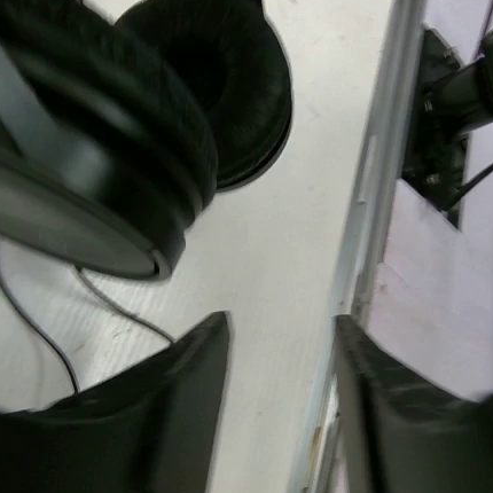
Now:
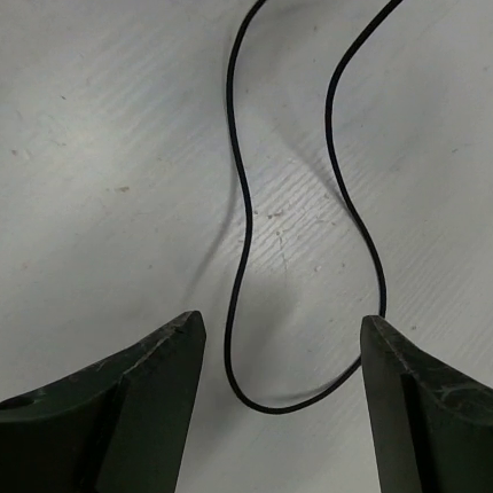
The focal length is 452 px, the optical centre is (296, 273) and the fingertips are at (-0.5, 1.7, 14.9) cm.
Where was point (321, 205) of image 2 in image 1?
[112, 323]
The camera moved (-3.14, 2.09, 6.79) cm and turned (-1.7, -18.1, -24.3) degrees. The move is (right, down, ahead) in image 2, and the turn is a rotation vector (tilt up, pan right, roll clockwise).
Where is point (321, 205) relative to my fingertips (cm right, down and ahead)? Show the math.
Same point in image 1: (112, 323)
Lens distortion: small
Without the rotation = (112, 323) rotated by (1.7, 18.1, 24.3) degrees = (259, 261)
Parallax in x = 259 − 321 = -62 px
Pixels from centre = 259 − 296 = -37 px
Depth = (focal length × move right − pixels from centre × move ahead) / parallax = (452 × (-3.14) − (-37) × 6.79) / (-62) = (-1419.28 − (-251.23)) / (-62) = -1168.05 / (-62) = 18.8 cm
Right of the camera = (x − centre x) × depth / focal length = (321 − 296) × 18.8 / 452 = 1.0 cm
Down from the camera = (y − centre y) × depth / focal length = (205 − 273) × 18.8 / 452 = -2.8 cm
Offset = (right, down, depth) − fingertips = (1.0, -2.8, 18.8) − (-0.5, 1.7, 14.9) = (1.5, -4.5, 3.9) cm
Between the fingers? no
